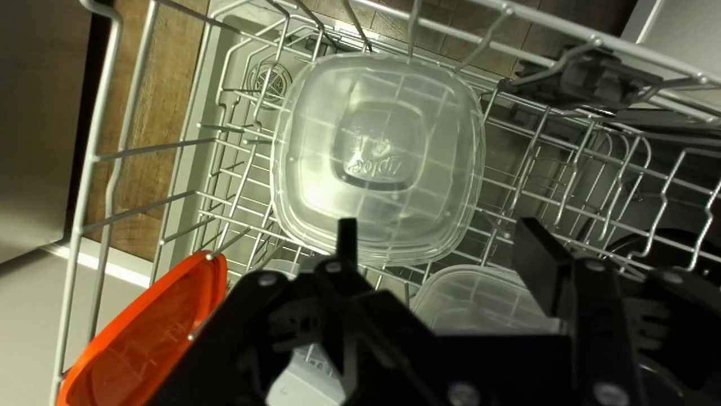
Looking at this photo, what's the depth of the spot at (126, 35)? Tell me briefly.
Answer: The depth of the spot at (126, 35) is 35.1 inches.
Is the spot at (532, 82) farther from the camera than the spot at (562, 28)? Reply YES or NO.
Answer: YES
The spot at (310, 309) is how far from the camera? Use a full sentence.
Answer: The distance between the lens and the spot at (310, 309) is 4.5 inches.
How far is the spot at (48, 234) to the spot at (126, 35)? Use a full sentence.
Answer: The spot at (48, 234) and the spot at (126, 35) are 18.4 inches apart.
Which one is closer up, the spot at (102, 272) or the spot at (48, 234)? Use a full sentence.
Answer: From the camera's viewpoint, the closer of the spot at (102, 272) and the spot at (48, 234) is the spot at (102, 272).
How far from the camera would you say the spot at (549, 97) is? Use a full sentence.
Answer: The z-distance from the camera to the spot at (549, 97) is 11.5 inches.
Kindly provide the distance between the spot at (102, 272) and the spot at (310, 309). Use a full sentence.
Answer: A string stretched from the spot at (102, 272) to the spot at (310, 309) would measure 10.0 inches.
